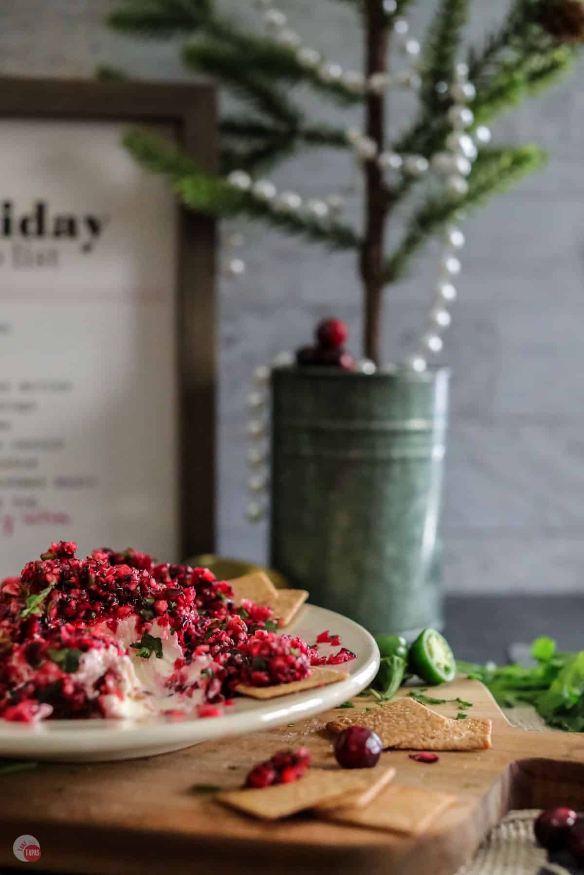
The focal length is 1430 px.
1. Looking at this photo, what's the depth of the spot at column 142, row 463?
79.2 cm
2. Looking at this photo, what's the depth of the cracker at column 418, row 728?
51.9 cm
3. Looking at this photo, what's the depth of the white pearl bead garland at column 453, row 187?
73.3 cm
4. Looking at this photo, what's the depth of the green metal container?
71.5 cm
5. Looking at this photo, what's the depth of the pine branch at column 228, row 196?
73.9 cm
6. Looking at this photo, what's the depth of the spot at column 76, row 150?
77.4 cm
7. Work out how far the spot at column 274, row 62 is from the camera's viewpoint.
76.5 cm
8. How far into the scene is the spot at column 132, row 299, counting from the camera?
78.7 cm
